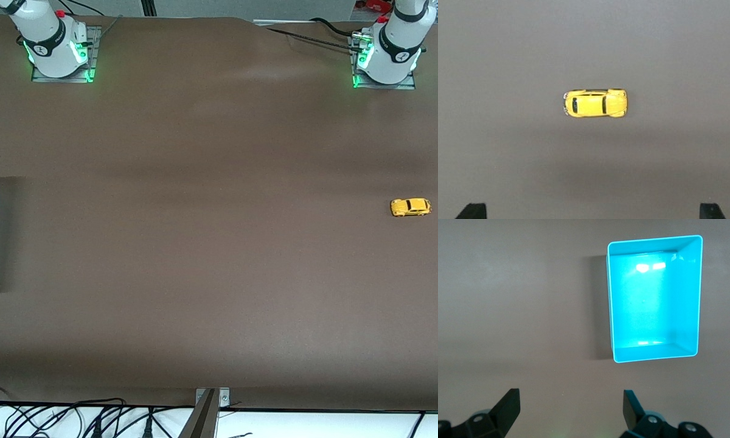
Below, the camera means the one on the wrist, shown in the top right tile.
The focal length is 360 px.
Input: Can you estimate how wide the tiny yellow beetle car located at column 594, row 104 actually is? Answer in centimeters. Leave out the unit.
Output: 4.4
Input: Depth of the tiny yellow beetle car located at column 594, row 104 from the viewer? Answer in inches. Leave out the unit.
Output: 23.7
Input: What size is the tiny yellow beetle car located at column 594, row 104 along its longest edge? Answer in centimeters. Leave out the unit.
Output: 10.8
